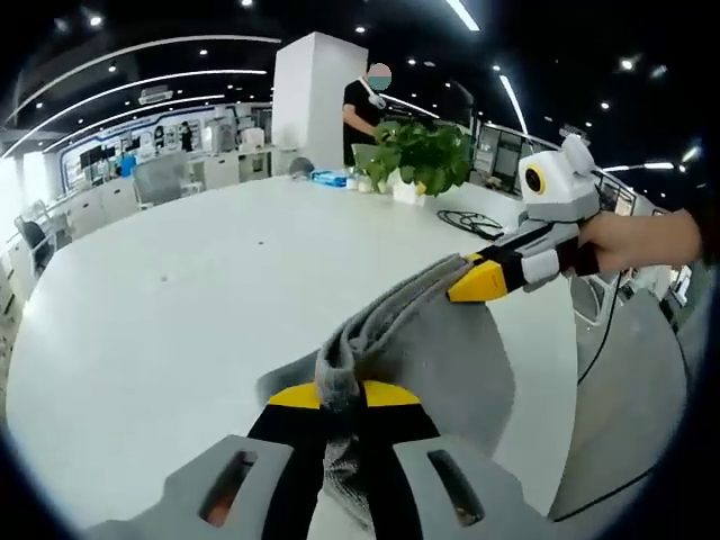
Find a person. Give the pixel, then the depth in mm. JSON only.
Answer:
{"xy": [362, 107], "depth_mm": 1364}

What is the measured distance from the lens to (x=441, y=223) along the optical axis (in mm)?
646

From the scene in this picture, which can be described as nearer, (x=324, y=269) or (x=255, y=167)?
(x=324, y=269)

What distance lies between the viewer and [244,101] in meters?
4.761

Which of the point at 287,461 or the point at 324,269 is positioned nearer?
the point at 287,461

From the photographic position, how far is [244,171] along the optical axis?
3886 mm

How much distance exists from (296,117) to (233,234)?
319.0 centimetres

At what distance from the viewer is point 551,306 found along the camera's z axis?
13.68 inches

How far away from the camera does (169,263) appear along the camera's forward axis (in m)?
0.360

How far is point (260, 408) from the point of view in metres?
0.180

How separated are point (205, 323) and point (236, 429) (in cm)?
15.0

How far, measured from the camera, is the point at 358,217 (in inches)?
23.86

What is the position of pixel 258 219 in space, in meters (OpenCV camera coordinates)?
(-0.236, -0.133, 0.552)

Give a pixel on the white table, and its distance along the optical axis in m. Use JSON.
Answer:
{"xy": [169, 315], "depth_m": 0.255}

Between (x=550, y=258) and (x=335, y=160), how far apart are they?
11.419 feet

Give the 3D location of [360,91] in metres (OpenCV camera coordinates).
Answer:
(0.055, -1.277, 1.318)

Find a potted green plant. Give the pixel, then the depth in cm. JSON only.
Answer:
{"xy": [416, 152], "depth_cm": 62.7}

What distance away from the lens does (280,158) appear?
3.277 meters

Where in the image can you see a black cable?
(467, 222)

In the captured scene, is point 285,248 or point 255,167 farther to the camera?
point 255,167

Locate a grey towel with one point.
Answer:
(433, 338)

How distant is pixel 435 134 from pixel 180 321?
76.6 centimetres
